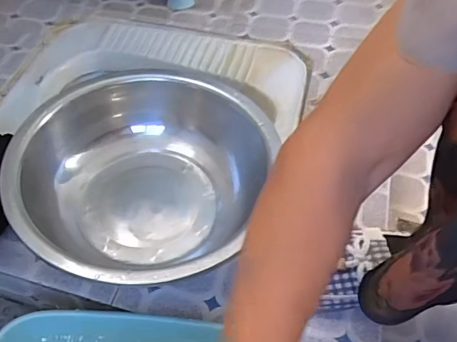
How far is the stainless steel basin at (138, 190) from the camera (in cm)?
57.4
